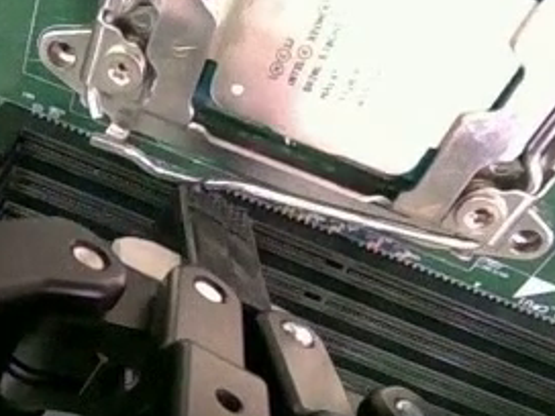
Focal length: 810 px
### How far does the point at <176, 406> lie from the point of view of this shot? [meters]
0.088 meters

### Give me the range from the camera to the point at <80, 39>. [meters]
0.147 meters

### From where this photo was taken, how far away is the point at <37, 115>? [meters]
0.159 meters

